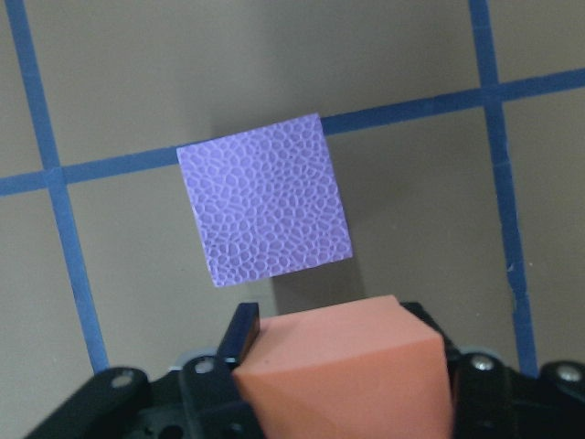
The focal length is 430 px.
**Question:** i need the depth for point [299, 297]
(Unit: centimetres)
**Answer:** 23.9

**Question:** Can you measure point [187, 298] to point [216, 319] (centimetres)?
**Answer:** 2.0

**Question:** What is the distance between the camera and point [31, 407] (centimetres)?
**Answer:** 24.6

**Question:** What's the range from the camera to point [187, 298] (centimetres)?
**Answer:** 23.9

